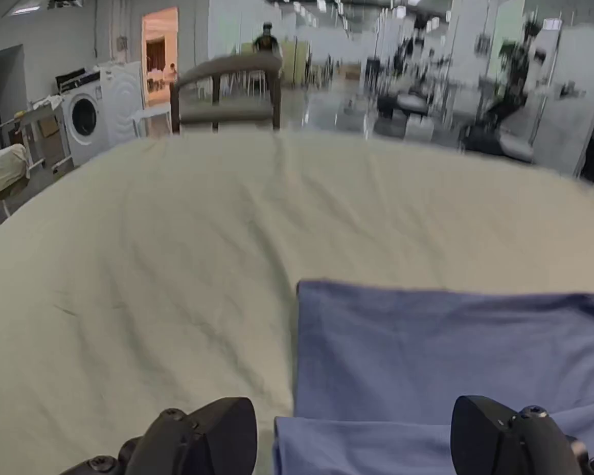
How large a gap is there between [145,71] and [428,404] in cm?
837.6

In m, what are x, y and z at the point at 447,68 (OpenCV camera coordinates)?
(1.881, -2.367, 3.159)

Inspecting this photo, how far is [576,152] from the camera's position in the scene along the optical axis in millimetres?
1812

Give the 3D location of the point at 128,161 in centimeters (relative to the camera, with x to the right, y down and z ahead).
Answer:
(-47.9, -22.0, 72.9)

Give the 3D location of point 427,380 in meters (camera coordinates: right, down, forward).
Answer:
(0.106, 0.120, 0.205)

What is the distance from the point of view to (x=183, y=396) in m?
0.202

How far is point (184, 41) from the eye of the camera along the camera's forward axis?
5741 millimetres

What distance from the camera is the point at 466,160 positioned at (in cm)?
75.0

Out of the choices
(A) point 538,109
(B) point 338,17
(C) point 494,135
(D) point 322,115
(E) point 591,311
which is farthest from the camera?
(B) point 338,17

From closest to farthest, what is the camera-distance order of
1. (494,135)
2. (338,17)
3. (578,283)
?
(578,283)
(494,135)
(338,17)

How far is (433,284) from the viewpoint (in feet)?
1.003

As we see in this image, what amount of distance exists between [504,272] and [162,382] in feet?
1.381

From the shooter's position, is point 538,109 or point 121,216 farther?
point 538,109

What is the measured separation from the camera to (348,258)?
345mm

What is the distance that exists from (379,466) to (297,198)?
40.1 centimetres

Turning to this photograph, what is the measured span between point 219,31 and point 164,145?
6.906 meters

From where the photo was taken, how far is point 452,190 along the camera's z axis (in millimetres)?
536

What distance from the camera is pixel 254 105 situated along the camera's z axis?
1508 millimetres

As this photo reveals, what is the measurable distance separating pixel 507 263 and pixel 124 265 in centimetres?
52.4

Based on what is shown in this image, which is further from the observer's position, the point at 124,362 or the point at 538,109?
the point at 538,109

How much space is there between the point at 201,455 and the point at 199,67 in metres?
1.944

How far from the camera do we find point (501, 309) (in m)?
0.262

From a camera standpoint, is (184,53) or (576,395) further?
(184,53)
